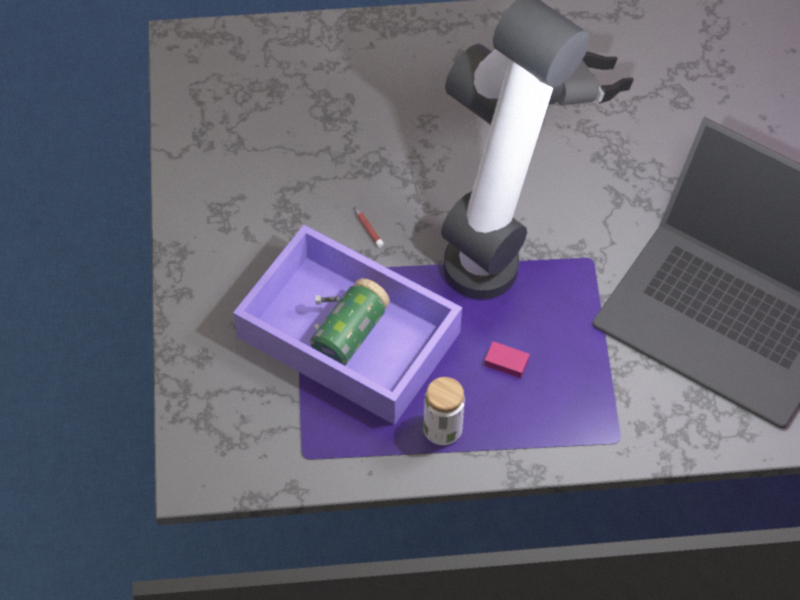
(1) From the camera, how far is the jar at (444, 411)?
[1] 3.72 metres
[2] 5.59 metres
[3] 1.65 metres
[4] 2.47 metres
Solution: [4] 2.47 metres
(2) I'm wondering whether the jar at (444, 411) is less wide than 0.03 metres.
[1] Yes
[2] No
Solution: [2] No
